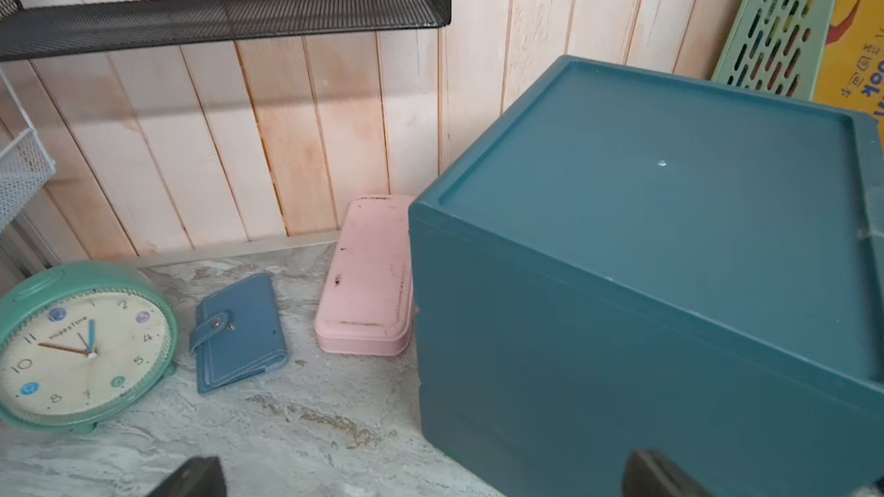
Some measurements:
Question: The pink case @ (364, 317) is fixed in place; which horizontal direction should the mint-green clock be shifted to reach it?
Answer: right

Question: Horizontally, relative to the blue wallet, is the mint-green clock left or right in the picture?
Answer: left

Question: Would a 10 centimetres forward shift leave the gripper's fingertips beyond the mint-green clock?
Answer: no

